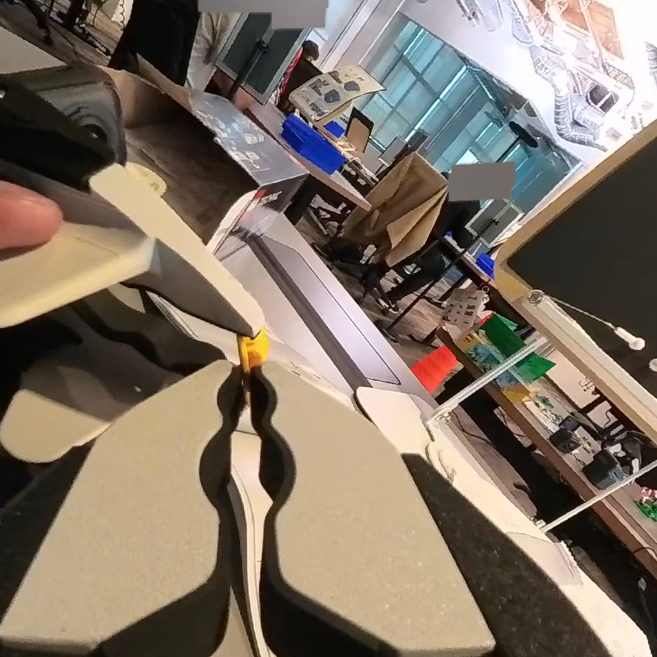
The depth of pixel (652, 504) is 176 centimeters.
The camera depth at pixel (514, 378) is 167 centimeters.
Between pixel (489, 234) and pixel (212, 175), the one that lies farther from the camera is pixel (489, 234).
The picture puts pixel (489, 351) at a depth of 173 centimeters.
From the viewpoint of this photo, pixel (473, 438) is 378 centimeters away.
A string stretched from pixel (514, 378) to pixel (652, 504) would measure 63 centimeters.
